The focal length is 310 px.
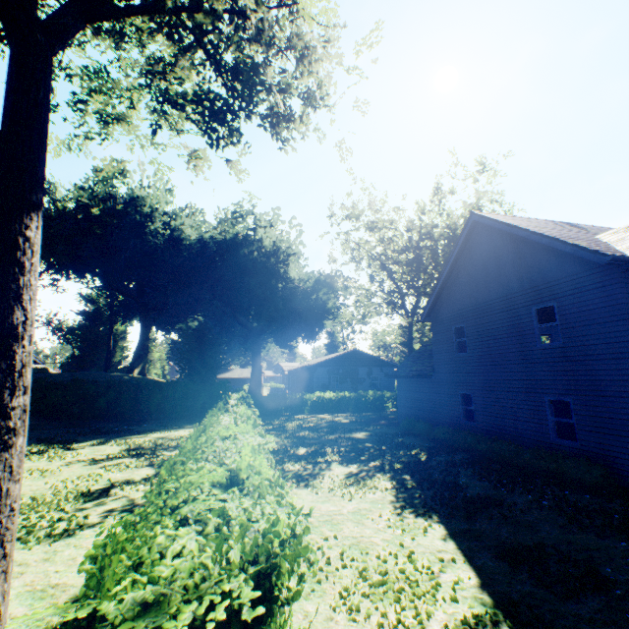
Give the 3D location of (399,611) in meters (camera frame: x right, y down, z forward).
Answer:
(1.23, 4.32, 4.57)

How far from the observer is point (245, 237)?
124ft

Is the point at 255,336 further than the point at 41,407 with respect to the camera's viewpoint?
Yes

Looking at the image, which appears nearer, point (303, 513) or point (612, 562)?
point (303, 513)

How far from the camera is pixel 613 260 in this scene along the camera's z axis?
9508 millimetres

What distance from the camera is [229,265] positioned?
127 ft

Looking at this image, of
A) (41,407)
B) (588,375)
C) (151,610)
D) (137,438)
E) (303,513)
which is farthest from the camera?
(41,407)

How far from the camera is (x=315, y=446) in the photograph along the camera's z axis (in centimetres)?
1566

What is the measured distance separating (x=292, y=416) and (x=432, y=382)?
13.7 meters

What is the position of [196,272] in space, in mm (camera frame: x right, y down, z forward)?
(-14498, -5113, 38500)

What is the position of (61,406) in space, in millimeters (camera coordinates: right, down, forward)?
(-20017, 7268, 24875)

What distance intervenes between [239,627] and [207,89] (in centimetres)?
915

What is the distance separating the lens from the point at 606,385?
10062 millimetres

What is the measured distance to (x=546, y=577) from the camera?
211 inches

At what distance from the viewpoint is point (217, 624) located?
69.4 inches

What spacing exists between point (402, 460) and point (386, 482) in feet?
8.16

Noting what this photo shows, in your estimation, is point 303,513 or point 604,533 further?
point 604,533

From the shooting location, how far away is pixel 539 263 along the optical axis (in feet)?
41.1

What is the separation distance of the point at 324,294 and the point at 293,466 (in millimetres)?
26223

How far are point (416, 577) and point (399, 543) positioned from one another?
3.40 ft

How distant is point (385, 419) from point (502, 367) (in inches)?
505

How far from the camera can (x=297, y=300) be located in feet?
133

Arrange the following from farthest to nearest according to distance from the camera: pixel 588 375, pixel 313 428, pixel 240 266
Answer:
pixel 240 266
pixel 313 428
pixel 588 375
